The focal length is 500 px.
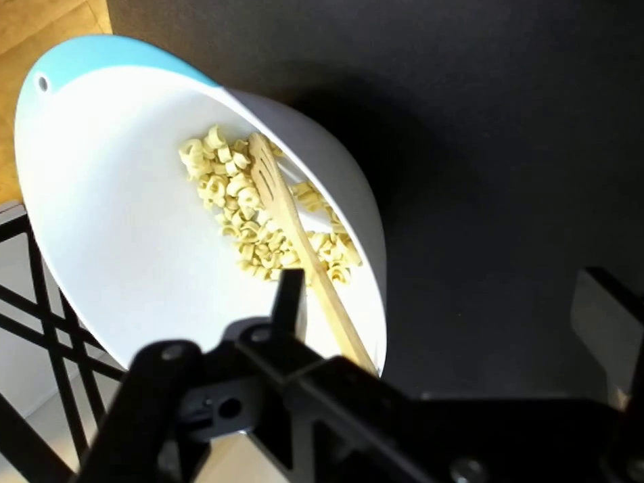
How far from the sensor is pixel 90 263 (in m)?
0.435

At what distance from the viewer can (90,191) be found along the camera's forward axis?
1.374ft

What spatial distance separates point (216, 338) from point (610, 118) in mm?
381

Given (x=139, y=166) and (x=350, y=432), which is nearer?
(x=350, y=432)

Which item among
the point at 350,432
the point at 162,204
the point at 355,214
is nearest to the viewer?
the point at 350,432

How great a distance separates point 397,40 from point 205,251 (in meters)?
0.271

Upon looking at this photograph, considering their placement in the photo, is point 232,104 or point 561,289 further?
point 561,289

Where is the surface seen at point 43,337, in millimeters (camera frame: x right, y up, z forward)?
(-480, -167, 890)

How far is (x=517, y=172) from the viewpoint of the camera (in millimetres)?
384

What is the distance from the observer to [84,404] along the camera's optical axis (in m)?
0.902

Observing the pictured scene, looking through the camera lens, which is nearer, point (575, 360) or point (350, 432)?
point (350, 432)

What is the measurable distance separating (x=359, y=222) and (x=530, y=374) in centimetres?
28.0

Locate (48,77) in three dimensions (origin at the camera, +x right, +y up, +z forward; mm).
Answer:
(-173, 104, 326)

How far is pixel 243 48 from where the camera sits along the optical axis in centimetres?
44.0

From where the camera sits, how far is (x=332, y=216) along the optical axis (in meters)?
0.459

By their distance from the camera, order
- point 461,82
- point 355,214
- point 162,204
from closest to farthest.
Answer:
point 355,214
point 461,82
point 162,204

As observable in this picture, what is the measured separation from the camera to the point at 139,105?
38.0 cm

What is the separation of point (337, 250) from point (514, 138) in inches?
7.21

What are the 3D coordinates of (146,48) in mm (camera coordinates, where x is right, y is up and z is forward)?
(-97, 108, 283)

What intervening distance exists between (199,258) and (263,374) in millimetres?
411

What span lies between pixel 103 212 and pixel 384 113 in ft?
0.828

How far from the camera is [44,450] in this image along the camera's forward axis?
0.826m

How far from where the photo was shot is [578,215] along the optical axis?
379 mm
